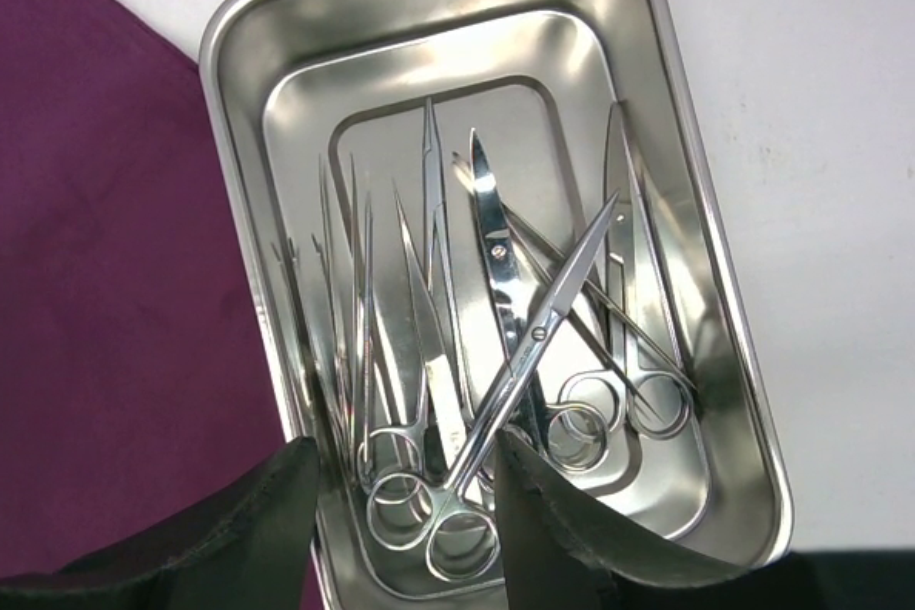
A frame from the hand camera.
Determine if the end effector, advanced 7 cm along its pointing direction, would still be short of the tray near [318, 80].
Yes

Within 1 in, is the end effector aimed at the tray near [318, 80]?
No

